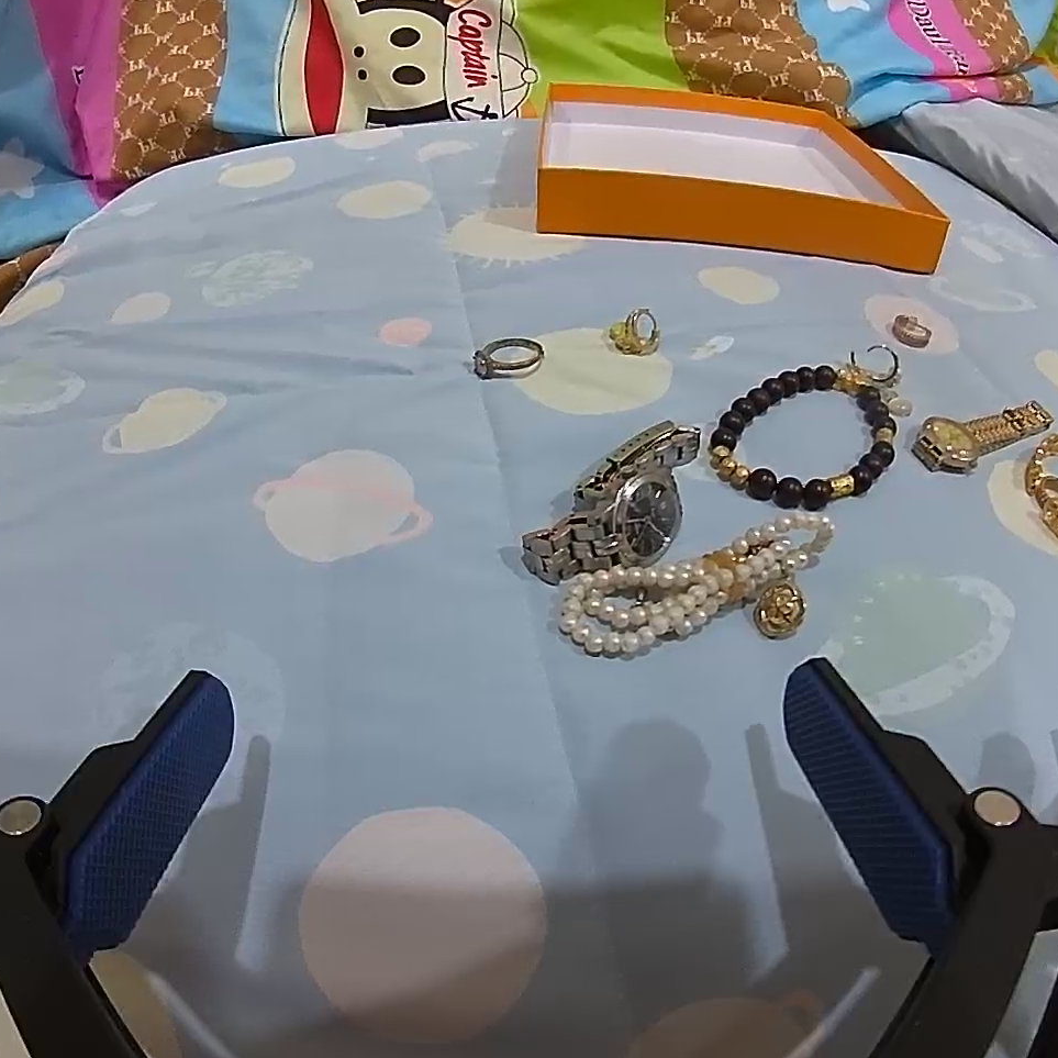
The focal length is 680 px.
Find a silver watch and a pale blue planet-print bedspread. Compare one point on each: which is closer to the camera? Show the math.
Silver watch: at (626, 514), depth ~ 15.9 cm
Pale blue planet-print bedspread: at (480, 876), depth ~ 11.2 cm
Comparison: 11.2 < 15.9
Closer to the camera: pale blue planet-print bedspread
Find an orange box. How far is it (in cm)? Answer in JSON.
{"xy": [786, 171], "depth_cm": 37.7}
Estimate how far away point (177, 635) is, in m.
0.151
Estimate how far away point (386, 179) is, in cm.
35.8
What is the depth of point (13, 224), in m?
0.450
